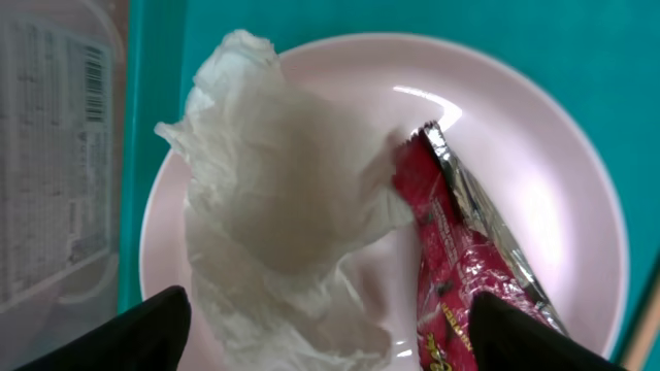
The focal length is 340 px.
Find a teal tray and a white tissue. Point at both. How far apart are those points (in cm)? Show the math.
Teal tray: pixel (581, 44), depth ≈ 13.6 cm
White tissue: pixel (294, 202), depth ≈ 13.0 cm
Difference in the image plane ≈ 13.4 cm
Depth difference = 13.6 - 13.0 = 0.6 cm
Distance = √(difference in the image plane² + depth difference²) = √(13.4² + 0.6²) = 13.4 cm
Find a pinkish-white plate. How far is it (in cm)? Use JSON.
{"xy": [410, 78], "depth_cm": 12.8}
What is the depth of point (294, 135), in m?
0.127
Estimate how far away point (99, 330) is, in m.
0.066
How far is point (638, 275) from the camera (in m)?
0.148
